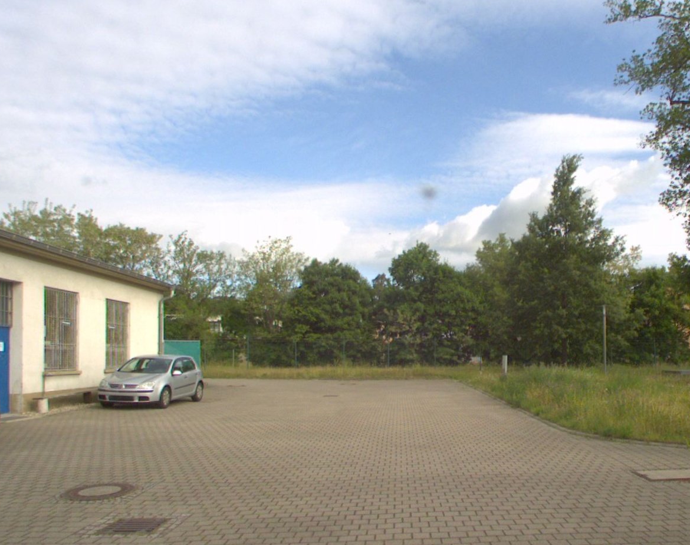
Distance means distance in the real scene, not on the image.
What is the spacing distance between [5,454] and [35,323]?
7.27 m

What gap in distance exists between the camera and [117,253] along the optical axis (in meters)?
57.5

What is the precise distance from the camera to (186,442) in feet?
32.5

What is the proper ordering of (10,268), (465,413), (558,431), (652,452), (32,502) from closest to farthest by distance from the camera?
1. (32,502)
2. (652,452)
3. (558,431)
4. (465,413)
5. (10,268)

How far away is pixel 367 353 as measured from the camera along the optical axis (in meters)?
50.2

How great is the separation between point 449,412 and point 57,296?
440 inches

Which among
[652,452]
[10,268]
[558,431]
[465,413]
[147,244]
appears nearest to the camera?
[652,452]

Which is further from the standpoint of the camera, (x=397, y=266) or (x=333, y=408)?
(x=397, y=266)

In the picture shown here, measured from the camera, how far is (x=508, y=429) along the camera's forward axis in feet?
33.8

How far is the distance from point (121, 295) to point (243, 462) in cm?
1351

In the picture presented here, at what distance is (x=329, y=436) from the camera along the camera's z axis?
10.3 metres

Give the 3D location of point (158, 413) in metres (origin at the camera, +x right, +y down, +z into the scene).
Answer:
(-4.22, 3.26, 13.51)

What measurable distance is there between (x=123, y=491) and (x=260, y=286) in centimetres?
4265

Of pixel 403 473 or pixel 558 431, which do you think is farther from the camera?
pixel 558 431

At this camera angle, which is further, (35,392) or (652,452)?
(35,392)

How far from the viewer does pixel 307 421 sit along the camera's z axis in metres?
12.1

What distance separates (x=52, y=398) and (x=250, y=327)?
3646 cm

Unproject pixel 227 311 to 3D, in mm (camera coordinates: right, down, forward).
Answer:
(-10735, 3805, 55567)

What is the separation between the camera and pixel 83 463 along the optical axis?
8.38 metres

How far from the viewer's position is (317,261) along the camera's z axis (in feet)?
173

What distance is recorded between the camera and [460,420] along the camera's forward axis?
11706mm

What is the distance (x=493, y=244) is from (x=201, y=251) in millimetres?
26286

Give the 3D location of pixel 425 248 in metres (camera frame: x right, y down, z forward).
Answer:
(7.45, -2.03, 51.67)
